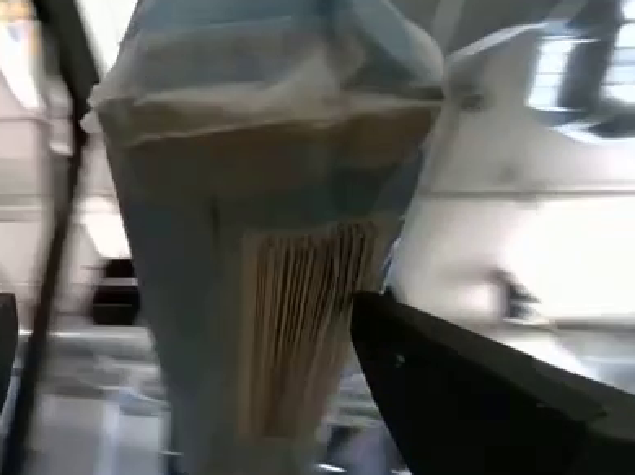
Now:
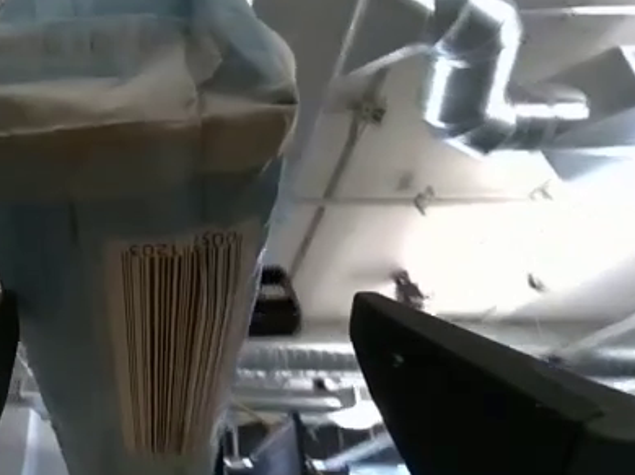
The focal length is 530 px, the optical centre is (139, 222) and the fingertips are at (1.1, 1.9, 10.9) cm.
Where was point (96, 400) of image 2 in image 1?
[216, 385]
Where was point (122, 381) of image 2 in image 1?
[245, 367]
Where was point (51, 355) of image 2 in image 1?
[178, 343]
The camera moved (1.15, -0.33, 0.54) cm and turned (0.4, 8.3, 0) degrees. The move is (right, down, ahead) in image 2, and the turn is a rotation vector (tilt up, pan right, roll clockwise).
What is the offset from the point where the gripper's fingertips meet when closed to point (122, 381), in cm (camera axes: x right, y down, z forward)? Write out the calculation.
In image 1: (245, 367)
Lens distortion: small
Corrected for the turn = (245, 367) rotated by (-0.4, -8.3, 0) degrees = (167, 368)
Shift in x = 167 - 122 = 45 px
Pixels from centre = 167 - 139 = 28 px
Depth = (focal length * move right - pixels from centre * move ahead) / shift = (530 * 1.15 - 28 * 0.54) / 45 = (609.5 - 15.12) / 45 = 594.38 / 45 = 13.2 cm
Right of the camera = (x - centre x) * depth / focal length = (122 - 139) * 13.2 / 530 = -0.4 cm
Down from the camera = (y - centre y) * depth / focal length = (381 - 222) * 13.2 / 530 = 4.0 cm
Offset = (right, down, depth) - fingertips = (-0.4, 4.0, 13.2) - (1.1, 1.9, 10.9) = (-1.5, 2.1, 2.3) cm
Between the fingers? no
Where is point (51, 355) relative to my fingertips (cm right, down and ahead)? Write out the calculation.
In image 1: (178, 343)
Lens distortion: small
Corrected for the turn = (178, 343) rotated by (-0.4, -8.3, 0) degrees = (101, 347)
Shift in x = 101 - 51 = 50 px
Pixels from centre = 101 - 139 = -38 px
Depth = (focal length * move right - pixels from centre * move ahead) / shift = (530 * 1.15 - (-38) * 0.54) / 50 = (609.5 - (-20.52)) / 50 = 630.02 / 50 = 12.6 cm
Right of the camera = (x - centre x) * depth / focal length = (51 - 139) * 12.6 / 530 = -2.1 cm
Down from the camera = (y - centre y) * depth / focal length = (355 - 222) * 12.6 / 530 = 3.2 cm
Offset = (right, down, depth) - fingertips = (-2.1, 3.2, 12.6) - (1.1, 1.9, 10.9) = (-3.2, 1.3, 1.7) cm
Between the fingers? no
